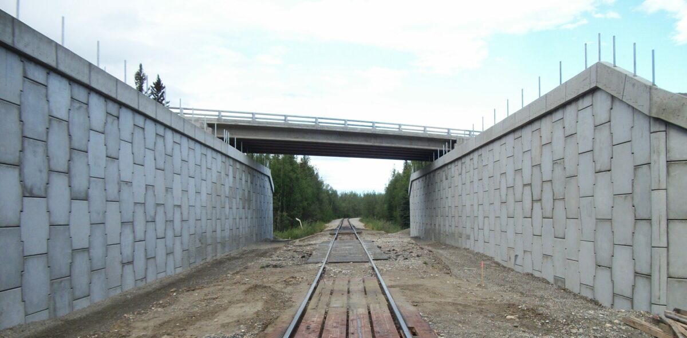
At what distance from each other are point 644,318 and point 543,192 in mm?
4953

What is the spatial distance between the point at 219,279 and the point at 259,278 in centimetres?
110

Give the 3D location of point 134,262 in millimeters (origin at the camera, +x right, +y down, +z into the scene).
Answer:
(-5274, 2352, 11242)

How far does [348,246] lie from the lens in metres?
23.6

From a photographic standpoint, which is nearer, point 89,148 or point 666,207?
point 666,207

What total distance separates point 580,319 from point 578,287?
2.72 metres

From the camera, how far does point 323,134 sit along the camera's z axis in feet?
95.5

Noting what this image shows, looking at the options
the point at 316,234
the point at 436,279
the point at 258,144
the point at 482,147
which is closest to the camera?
the point at 436,279

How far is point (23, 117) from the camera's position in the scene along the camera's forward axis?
7574 millimetres

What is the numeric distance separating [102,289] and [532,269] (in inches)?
421

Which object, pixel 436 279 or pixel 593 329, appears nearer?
pixel 593 329

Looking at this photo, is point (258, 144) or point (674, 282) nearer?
point (674, 282)

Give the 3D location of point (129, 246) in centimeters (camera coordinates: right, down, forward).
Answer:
(-530, 192, 1105)

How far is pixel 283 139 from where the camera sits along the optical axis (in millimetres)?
28266

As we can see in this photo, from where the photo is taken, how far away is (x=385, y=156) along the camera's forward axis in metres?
35.4

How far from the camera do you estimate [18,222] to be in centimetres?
730

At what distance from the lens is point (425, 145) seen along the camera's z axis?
30.6 meters

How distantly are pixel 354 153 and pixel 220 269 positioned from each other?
67.5 ft

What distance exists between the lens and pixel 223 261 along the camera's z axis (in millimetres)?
17312

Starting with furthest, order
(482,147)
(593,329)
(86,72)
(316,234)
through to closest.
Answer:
(316,234)
(482,147)
(86,72)
(593,329)

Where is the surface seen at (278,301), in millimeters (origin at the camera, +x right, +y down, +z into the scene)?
(-1320, 2699, 9062)

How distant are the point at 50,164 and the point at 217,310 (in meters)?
4.07

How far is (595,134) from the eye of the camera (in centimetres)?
912
